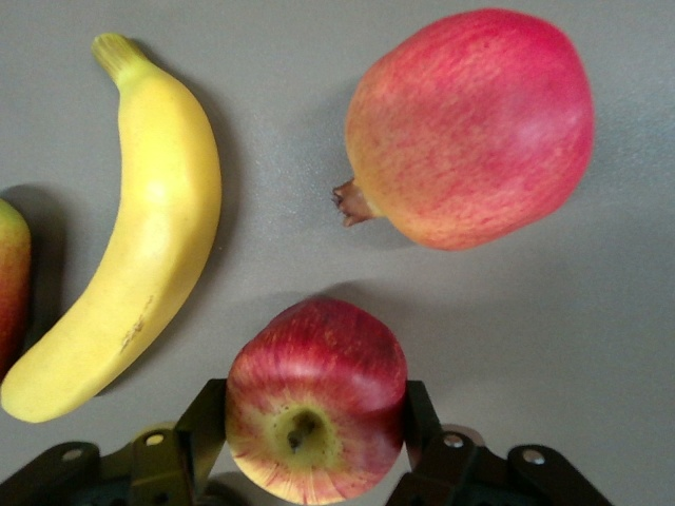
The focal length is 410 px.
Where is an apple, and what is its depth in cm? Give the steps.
Position in the image: (314, 395)
Edge pixels: (225, 394), (402, 406)
Apparent span = √((402 − 225)² + (406 − 394)²) = 177 px
Physical span ≈ 6.2 cm
Distance = focal length × physical span ÷ apparent span = 410 × 6.2 ÷ 177 = 14.4 cm
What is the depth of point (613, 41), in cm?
15.9
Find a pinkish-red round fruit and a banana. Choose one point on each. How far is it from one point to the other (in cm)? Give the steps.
Pinkish-red round fruit: at (469, 125), depth ≈ 10.5 cm
Banana: at (149, 271), depth ≈ 16.5 cm
Offset in the image plane ≈ 11.8 cm
Depth offset = 16.5 − 10.5 = 6.0 cm
Straight-line distance = √(offset in the image plane² + depth offset²) = √(11.8² + 6.0²) = 13.2 cm
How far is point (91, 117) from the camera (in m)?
0.197
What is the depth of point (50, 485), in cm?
9.2
